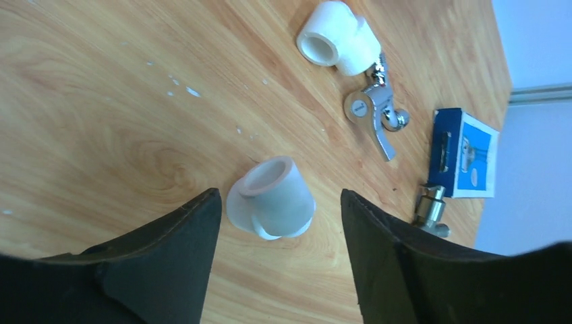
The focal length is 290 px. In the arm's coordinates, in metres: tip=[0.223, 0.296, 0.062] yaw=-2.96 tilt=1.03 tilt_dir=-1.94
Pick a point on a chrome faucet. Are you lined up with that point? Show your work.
Chrome faucet: at (368, 104)
Spot straight below the gripper: (271, 195)
Error right in the picture ≈ 0.120 m
Error up in the picture ≈ 0.059 m
Picture right, in the arm's axes = (cos(yaw), sin(yaw)) = (cos(-2.96), sin(-2.96)) = (-0.984, -0.181)
Picture up, in the arm's axes = (-sin(yaw), cos(yaw)) = (0.181, -0.984)
Move = error right × picture right + error up × picture up = 0.120 × (-0.984, -0.181) + 0.059 × (0.181, -0.984) = (-0.107, -0.080) m
Target = tip + move = (0.223, 0.296) + (-0.107, -0.080) = (0.116, 0.216) m
Length of the move = √((-0.107)² + (-0.080)²) = 0.134 m
Lined up (within 0.02 m)? 0.134 ≥ 0.02, so no
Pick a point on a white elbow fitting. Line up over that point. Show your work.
White elbow fitting: at (336, 42)
Spot straight below the gripper: (271, 195)
Error right in the picture ≈ 0.069 m
Error up in the picture ≈ 0.096 m
Picture right, in the arm's axes = (cos(yaw), sin(yaw)) = (cos(-2.96), sin(-2.96)) = (-0.984, -0.181)
Picture up, in the arm's axes = (-sin(yaw), cos(yaw)) = (0.181, -0.984)
Move = error right × picture right + error up × picture up = 0.069 × (-0.984, -0.181) + 0.096 × (0.181, -0.984) = (-0.051, -0.107) m
Target = tip + move = (0.223, 0.296) + (-0.051, -0.107) = (0.172, 0.189) m
Length of the move = √((-0.051)² + (-0.107)²) = 0.119 m
Lined up to begin with (within 0.02 m)? 0.119 ≥ 0.02, so no
